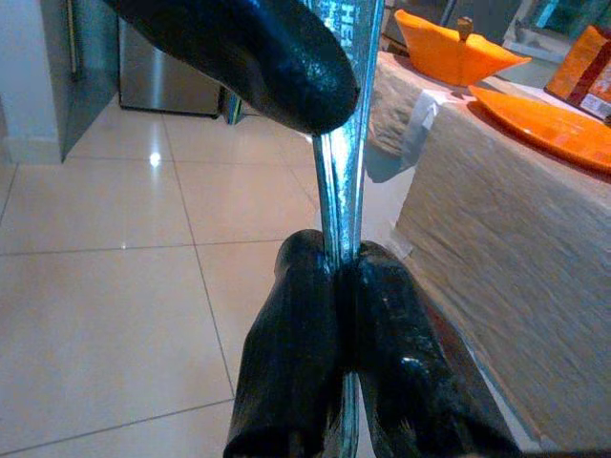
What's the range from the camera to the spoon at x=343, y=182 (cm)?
8.6 centimeters

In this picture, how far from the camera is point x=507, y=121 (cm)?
38.6 centimeters

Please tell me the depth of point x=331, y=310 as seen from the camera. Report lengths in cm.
6.7 centimeters

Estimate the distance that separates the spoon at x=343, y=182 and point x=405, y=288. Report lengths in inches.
1.1 inches

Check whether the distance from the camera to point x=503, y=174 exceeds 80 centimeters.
No

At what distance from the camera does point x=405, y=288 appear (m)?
0.070 meters

